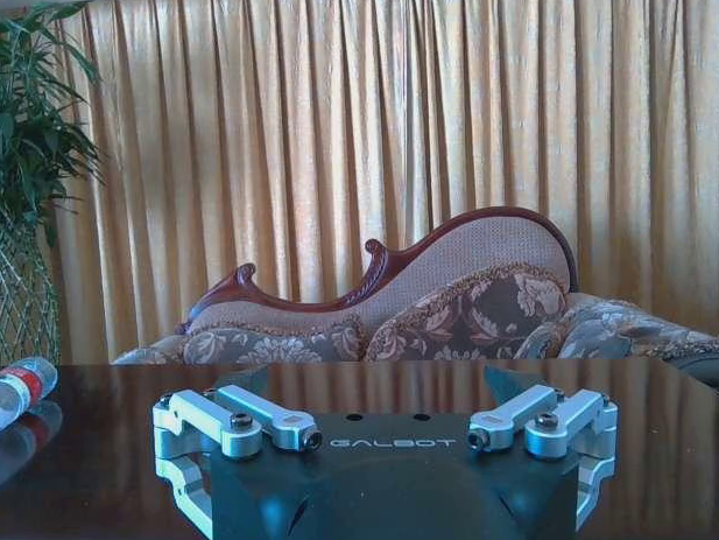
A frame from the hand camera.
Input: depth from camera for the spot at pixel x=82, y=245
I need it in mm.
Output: 2611 millimetres.
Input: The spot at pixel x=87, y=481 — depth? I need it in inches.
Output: The spot at pixel x=87, y=481 sits about 16.9 inches away.
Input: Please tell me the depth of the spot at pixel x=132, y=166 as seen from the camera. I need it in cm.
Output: Roughly 253.6 centimetres from the viewpoint.
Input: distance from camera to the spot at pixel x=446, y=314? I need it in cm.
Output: 163.3 centimetres.
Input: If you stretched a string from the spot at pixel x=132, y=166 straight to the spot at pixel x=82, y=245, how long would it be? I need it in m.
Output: I get 0.557 metres.
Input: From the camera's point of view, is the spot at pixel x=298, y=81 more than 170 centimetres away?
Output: Yes.
